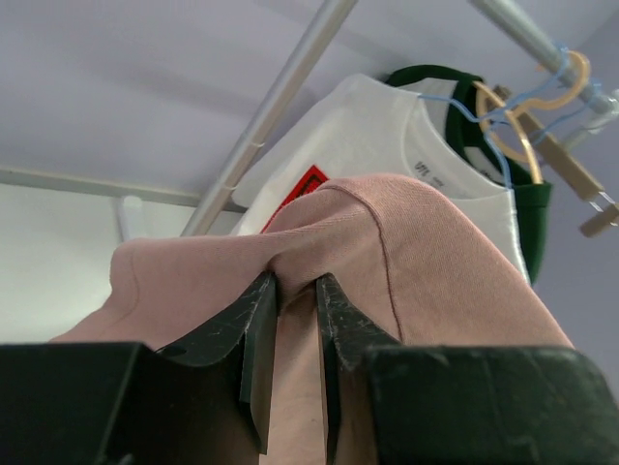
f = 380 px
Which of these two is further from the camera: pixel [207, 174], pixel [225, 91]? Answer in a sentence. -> Of pixel [207, 174] and pixel [225, 91], the more remote from the camera is pixel [207, 174].
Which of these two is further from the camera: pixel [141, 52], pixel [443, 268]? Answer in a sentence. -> Of pixel [141, 52] and pixel [443, 268], the more remote from the camera is pixel [141, 52].
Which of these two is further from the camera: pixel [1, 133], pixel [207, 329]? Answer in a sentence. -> Of pixel [1, 133] and pixel [207, 329], the more remote from the camera is pixel [1, 133].
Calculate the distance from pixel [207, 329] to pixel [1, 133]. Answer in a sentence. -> Between pixel [207, 329] and pixel [1, 133], the distance is 607 mm.
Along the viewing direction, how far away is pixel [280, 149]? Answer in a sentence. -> Pixel [280, 149] lies at roughly 624 mm from the camera.
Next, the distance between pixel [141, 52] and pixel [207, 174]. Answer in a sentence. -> distance from pixel [141, 52] to pixel [207, 174] is roughly 242 mm
